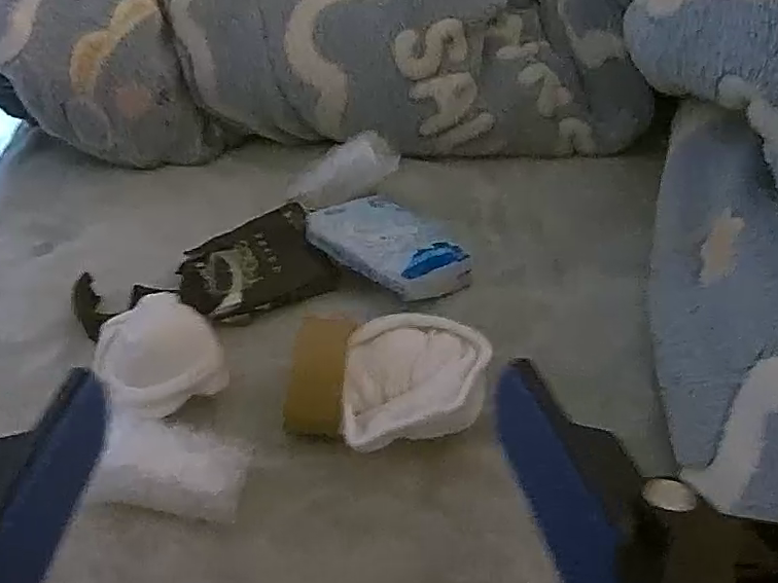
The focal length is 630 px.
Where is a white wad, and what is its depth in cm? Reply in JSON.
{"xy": [162, 351], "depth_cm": 24.8}
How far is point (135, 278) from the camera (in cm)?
34.9
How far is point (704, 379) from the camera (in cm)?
19.0
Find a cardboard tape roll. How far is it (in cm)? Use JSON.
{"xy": [318, 378], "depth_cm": 22.6}
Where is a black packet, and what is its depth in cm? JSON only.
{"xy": [259, 276], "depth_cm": 31.3}
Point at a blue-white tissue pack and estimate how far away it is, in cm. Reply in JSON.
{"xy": [390, 245], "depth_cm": 29.8}
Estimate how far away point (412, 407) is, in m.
0.217
